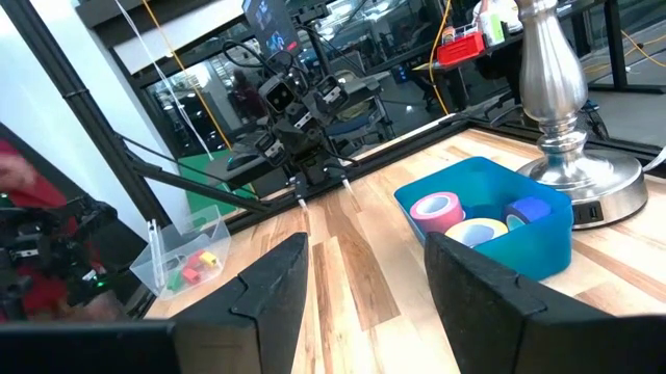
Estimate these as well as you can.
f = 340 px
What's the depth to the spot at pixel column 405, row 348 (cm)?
about 30.6 centimetres
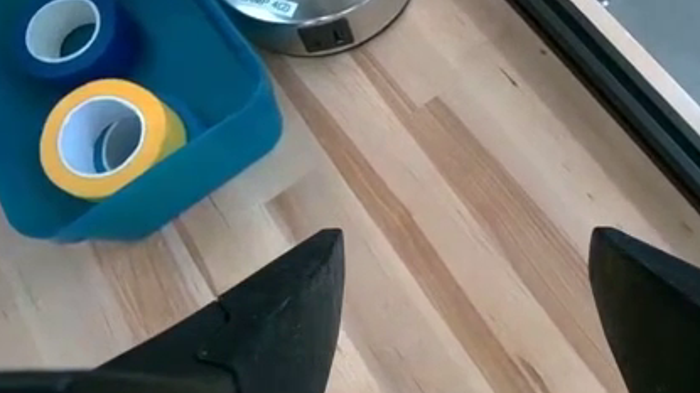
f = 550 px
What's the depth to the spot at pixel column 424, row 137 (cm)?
about 30.5 centimetres
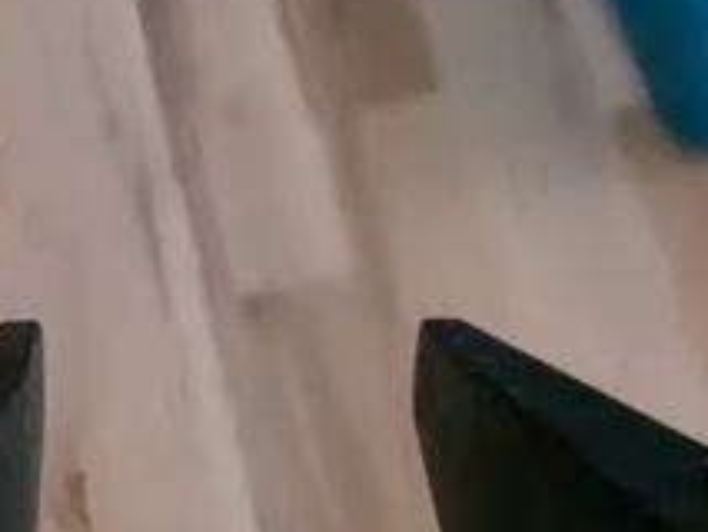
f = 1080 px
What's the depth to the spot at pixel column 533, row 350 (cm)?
about 32.3 centimetres
